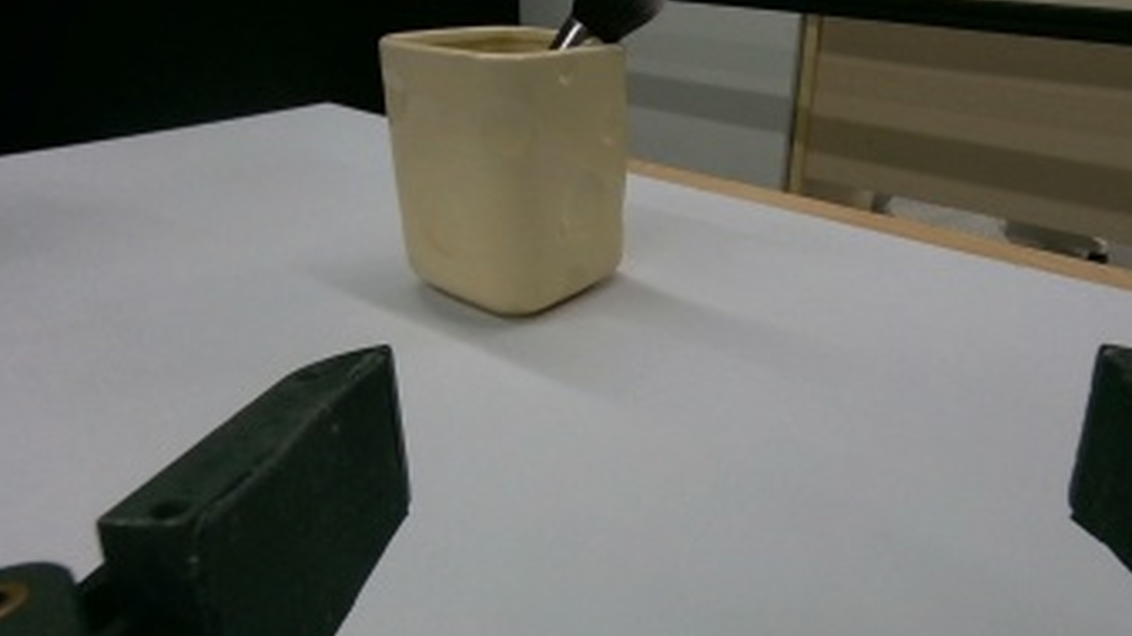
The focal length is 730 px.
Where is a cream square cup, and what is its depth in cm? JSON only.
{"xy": [507, 112], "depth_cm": 26.8}
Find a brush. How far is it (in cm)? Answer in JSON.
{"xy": [621, 1], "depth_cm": 29.3}
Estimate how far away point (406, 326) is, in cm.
30.8
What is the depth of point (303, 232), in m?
0.396
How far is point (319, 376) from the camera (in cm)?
8.2
